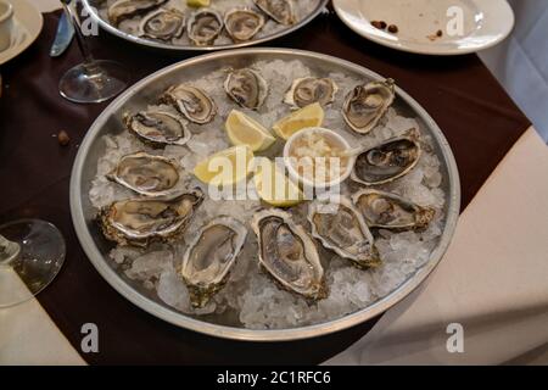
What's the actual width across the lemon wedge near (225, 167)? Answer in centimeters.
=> About 3.5 cm across.
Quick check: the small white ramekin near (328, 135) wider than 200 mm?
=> no
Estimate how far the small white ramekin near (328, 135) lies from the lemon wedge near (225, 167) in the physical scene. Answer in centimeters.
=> Estimated: 11.4 cm.
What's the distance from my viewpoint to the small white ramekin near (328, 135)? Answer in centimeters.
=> Its depth is about 70.7 cm.
